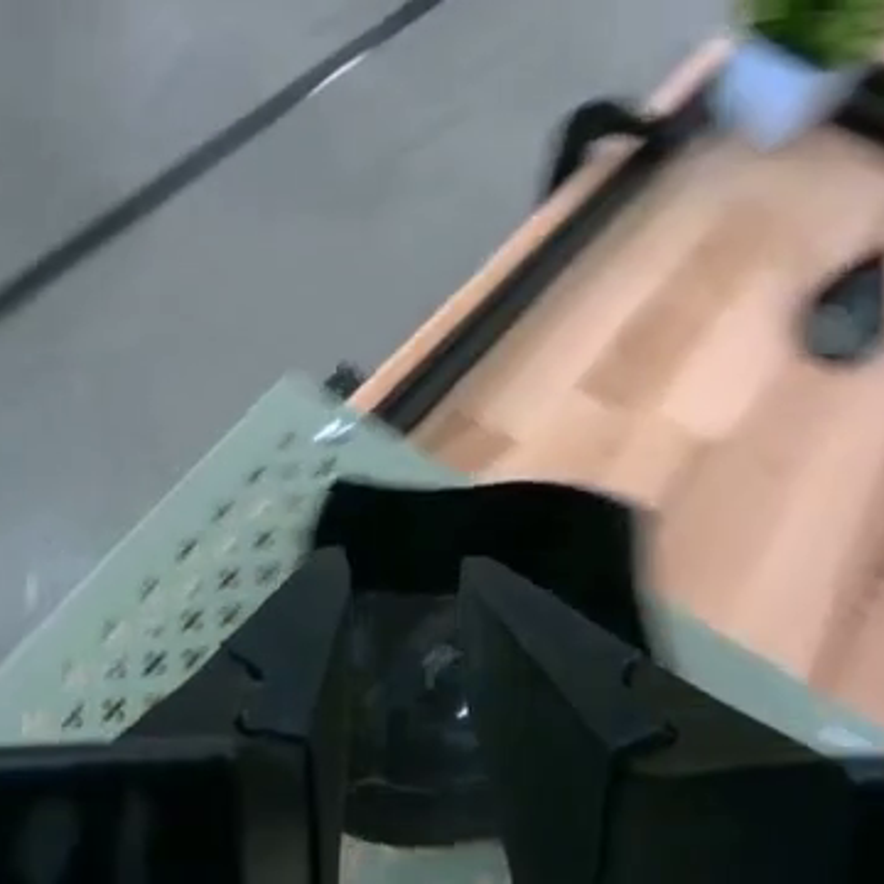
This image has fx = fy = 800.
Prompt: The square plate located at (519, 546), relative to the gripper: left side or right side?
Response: It's right for the square plate located at (519, 546).

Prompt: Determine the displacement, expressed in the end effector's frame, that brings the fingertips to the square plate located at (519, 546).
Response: Shift 3.6 cm to the right, 4.1 cm down and 9.3 cm forward.

